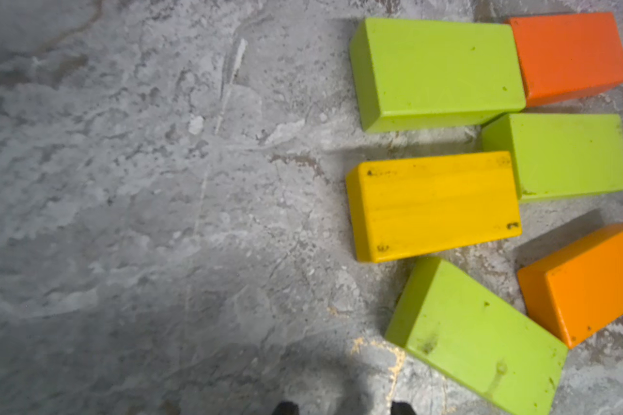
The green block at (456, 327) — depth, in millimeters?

99 millimeters, roughly.

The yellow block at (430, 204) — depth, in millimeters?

100 millimeters, roughly.

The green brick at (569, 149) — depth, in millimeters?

119 millimeters, roughly.

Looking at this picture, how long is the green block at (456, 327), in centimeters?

Roughly 6.1 centimeters at its longest.

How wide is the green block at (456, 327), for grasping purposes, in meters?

I'd put it at 0.029 meters.

